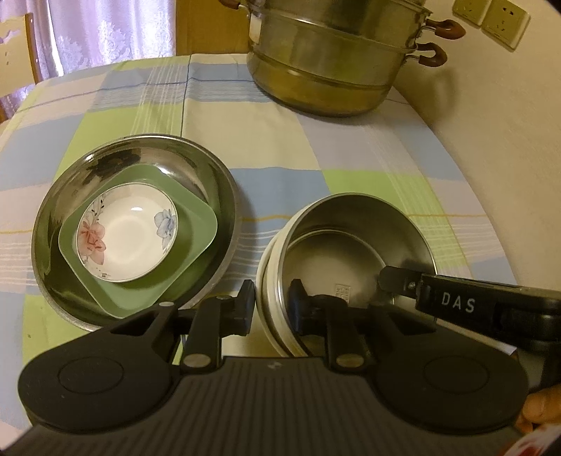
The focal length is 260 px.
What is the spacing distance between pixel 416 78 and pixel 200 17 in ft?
1.59

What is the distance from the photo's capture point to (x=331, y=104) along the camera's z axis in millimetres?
349

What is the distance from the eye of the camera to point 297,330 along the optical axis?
10.1cm

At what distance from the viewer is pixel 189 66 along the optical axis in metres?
0.42

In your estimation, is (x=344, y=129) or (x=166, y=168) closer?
(x=166, y=168)

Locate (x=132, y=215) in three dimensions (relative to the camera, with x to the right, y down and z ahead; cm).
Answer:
(-14.0, -0.6, 23.5)

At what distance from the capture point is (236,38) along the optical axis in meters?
0.46

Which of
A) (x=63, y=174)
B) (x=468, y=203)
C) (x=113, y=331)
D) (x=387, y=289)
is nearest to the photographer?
(x=113, y=331)

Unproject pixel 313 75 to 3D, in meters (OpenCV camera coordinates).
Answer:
(0.055, -0.200, 0.315)

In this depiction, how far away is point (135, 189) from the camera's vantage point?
23.7 cm

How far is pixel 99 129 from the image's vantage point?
0.996 feet

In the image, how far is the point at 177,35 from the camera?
0.42m

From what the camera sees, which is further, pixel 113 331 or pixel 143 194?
pixel 143 194

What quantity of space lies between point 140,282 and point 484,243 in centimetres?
45.2

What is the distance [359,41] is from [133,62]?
45.4 cm

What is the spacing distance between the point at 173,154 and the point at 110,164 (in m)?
0.08

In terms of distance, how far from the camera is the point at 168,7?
2.939 feet

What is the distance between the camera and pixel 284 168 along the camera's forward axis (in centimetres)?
31.1

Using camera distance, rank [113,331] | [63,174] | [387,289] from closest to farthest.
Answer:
[113,331] < [387,289] < [63,174]

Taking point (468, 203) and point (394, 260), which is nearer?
point (394, 260)

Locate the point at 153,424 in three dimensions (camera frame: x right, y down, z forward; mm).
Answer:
(-24, 40, 36)

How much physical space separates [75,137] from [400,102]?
61.4cm

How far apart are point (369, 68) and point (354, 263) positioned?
0.28m
